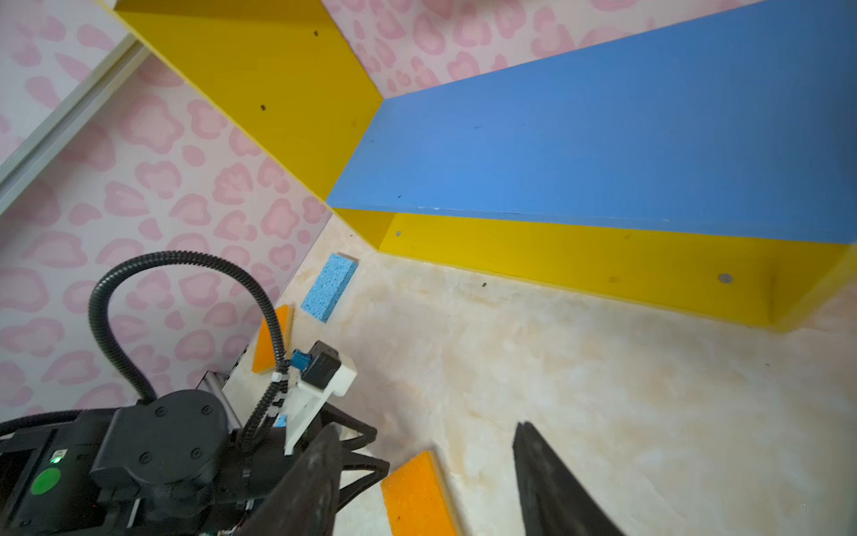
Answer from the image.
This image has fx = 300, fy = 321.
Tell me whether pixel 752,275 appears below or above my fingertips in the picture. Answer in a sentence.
In the picture, pixel 752,275 is above the fingertips.
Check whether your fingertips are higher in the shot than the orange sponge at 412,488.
Yes.
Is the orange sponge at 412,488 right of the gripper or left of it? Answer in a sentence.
That's left.
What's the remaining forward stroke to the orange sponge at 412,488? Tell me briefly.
About 13.0 cm, forward only.
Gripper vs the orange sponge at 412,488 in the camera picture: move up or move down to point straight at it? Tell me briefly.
In the picture, down.
